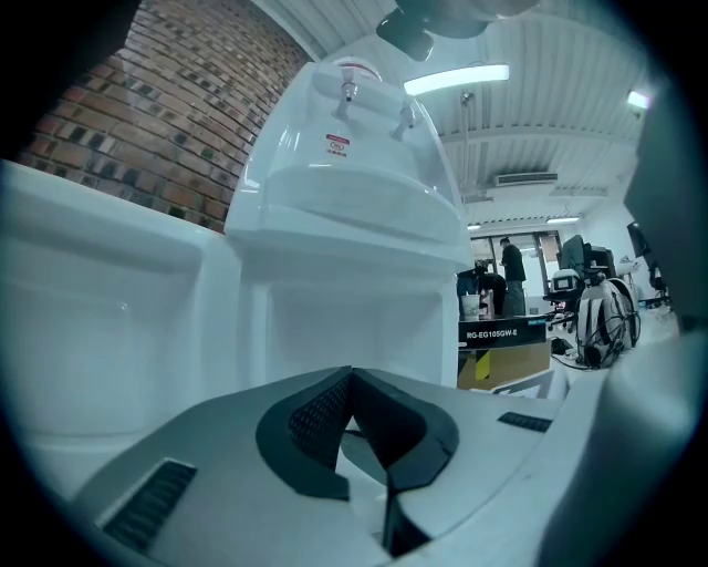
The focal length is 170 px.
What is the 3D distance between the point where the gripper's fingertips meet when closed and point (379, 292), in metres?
0.094

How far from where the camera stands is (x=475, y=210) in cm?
352.4

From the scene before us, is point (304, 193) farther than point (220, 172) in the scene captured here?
No

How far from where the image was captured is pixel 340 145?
19.3 centimetres

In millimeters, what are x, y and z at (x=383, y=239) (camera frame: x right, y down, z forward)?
(27, -37, 149)

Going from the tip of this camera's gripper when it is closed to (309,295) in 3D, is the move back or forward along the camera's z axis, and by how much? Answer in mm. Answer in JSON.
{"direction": "forward", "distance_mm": 50}

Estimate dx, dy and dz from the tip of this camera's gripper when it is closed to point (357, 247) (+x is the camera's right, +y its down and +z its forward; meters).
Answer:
(-0.005, -0.083, 0.037)

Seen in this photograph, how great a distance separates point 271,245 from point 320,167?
0.247ft

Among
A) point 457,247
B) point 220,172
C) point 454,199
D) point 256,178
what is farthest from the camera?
point 220,172

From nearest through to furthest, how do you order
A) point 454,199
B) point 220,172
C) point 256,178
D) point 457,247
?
point 256,178 → point 457,247 → point 454,199 → point 220,172

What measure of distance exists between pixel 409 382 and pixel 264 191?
0.167 meters

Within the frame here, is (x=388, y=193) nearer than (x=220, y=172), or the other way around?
(x=388, y=193)

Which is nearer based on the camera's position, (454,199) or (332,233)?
(332,233)

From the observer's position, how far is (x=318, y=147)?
18.0 cm

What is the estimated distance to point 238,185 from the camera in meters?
0.110

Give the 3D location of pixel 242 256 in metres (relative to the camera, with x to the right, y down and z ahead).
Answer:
(-0.092, -0.020, 0.123)

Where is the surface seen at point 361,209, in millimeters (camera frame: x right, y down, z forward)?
(6, -59, 134)

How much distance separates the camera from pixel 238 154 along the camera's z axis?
44.2cm

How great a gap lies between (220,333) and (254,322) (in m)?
0.031

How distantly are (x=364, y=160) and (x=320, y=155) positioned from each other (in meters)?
0.063

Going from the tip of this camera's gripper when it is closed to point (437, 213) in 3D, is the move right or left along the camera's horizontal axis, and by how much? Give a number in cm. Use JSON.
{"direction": "right", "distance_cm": 7.8}

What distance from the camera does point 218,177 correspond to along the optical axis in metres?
0.394

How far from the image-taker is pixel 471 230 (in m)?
4.446

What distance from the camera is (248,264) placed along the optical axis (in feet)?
0.422

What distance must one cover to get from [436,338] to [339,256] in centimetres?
18.6

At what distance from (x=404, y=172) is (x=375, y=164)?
0.051 m

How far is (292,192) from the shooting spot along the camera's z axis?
0.119m
